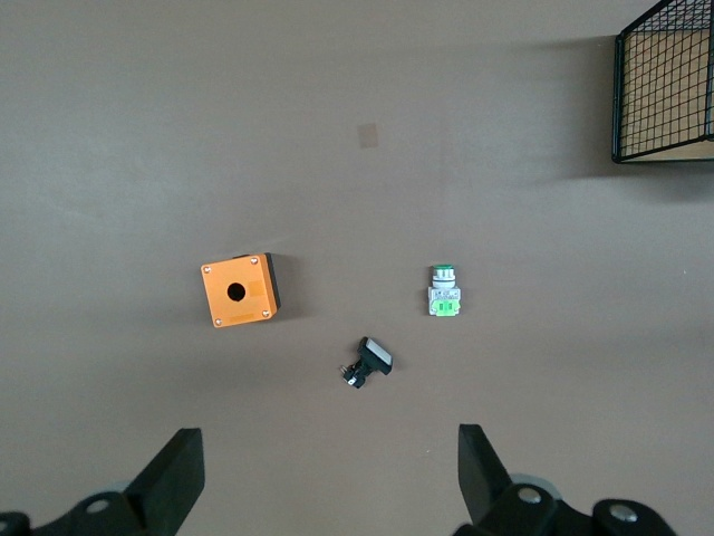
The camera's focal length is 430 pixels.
Prompt: More than 100 centimeters between the camera and the surface at (165, 220)?
Response: no

Prompt: is the surface at (567, 128) further away than 39 centimeters from cam
Response: yes

Prompt: From this vantage point, how far off is the surface at (501, 130)?
Response: 54.8 centimeters

Prompt: Camera distance of the surface at (228, 408)?
Response: 59.2 centimeters

